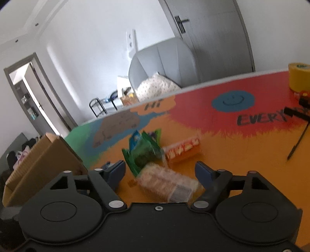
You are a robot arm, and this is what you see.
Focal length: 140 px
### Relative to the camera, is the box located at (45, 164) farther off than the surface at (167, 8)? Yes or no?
No.

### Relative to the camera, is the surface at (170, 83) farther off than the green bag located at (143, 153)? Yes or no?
Yes.

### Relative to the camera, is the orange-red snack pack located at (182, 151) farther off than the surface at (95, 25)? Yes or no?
No.

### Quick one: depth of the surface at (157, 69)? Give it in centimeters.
The camera is 94.7 cm from the surface at (157, 69).

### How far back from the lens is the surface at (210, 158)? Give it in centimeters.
Its depth is about 18.8 cm.

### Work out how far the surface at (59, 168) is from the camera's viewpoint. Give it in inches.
The surface at (59, 168) sits about 8.1 in away.

